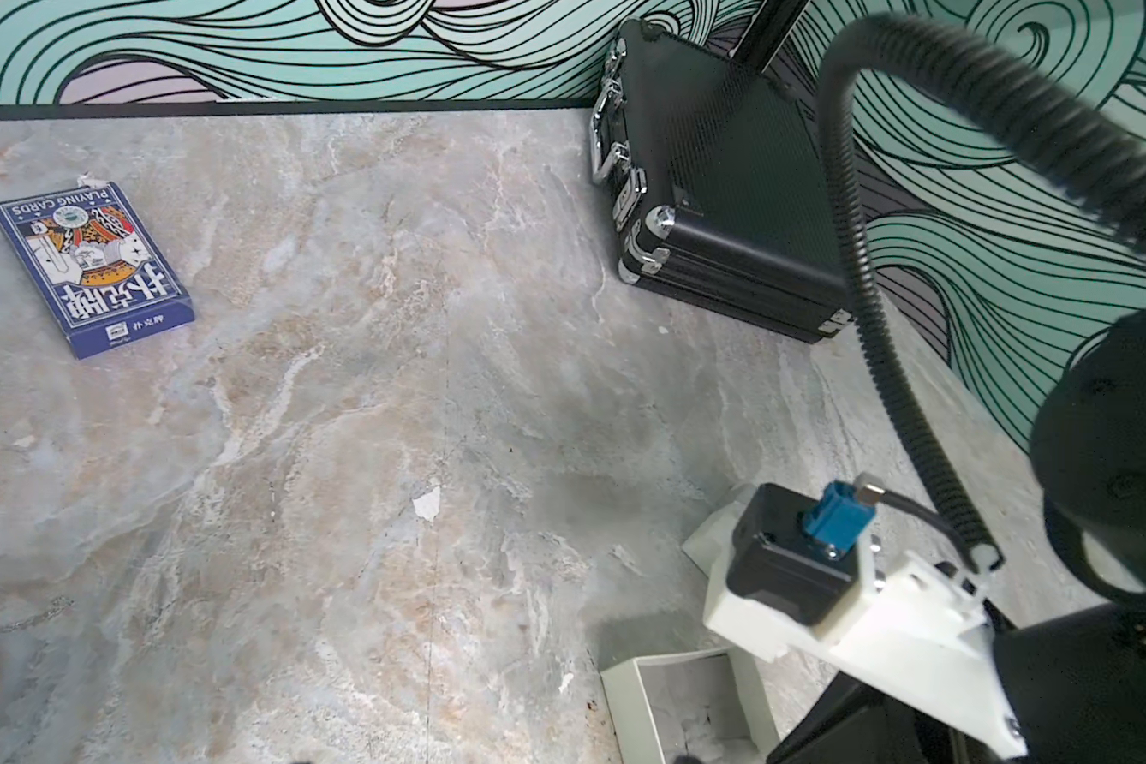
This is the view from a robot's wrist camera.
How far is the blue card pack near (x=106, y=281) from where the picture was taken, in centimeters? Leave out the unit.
29.7

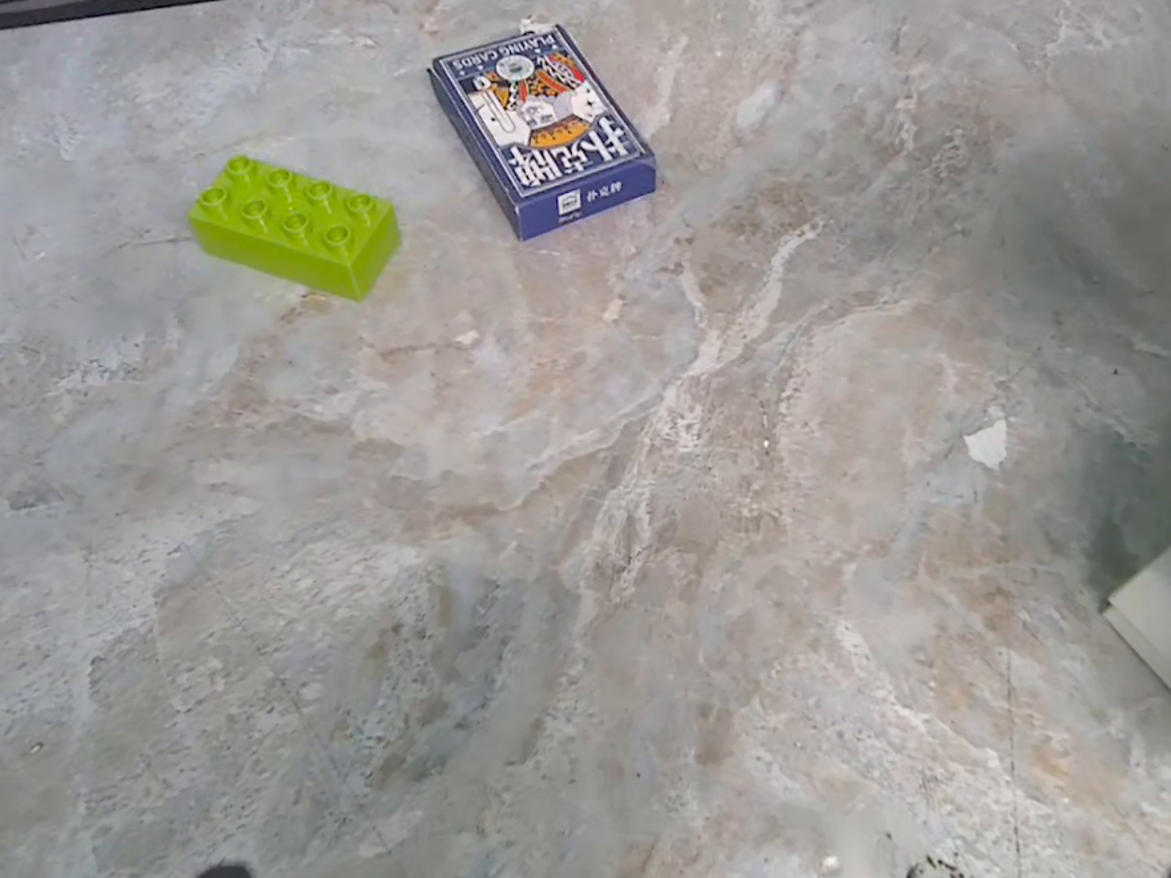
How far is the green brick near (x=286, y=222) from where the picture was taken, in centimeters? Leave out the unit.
32.0

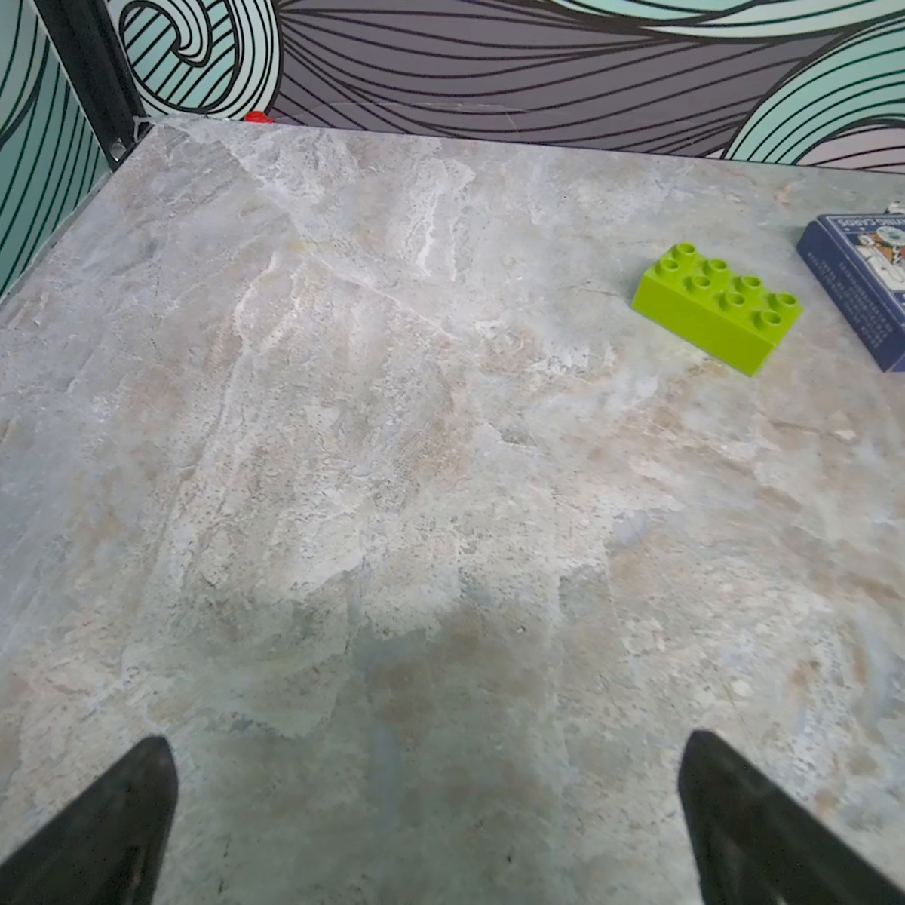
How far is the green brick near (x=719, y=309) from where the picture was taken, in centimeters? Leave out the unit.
23.2

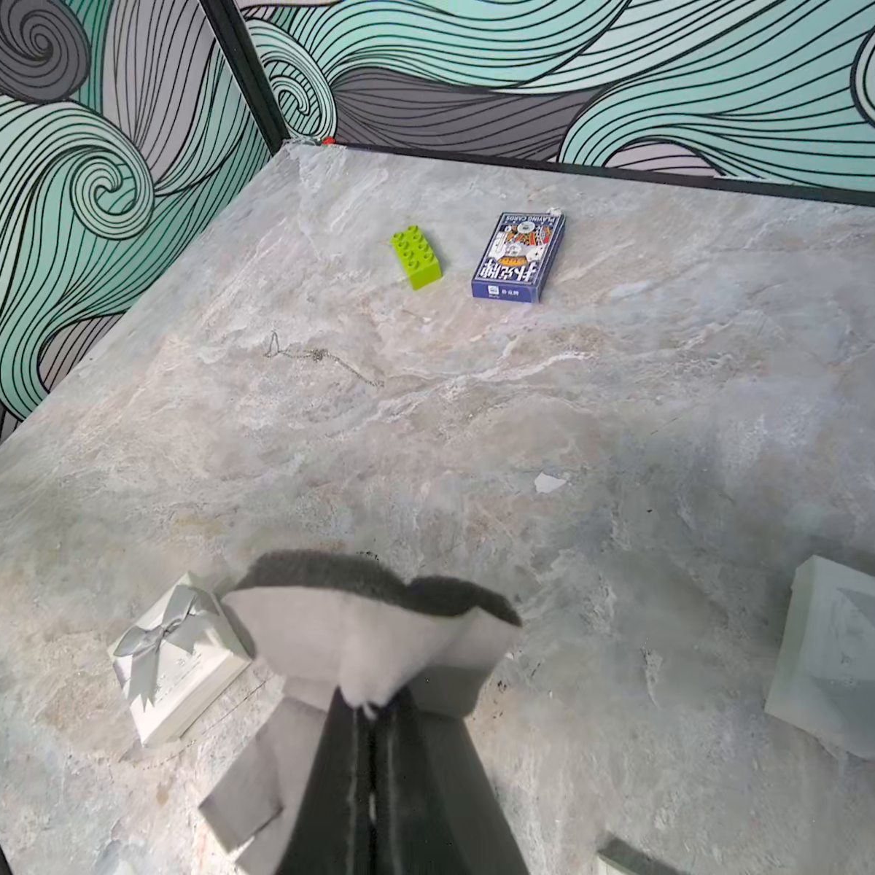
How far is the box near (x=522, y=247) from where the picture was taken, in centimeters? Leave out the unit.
44.8

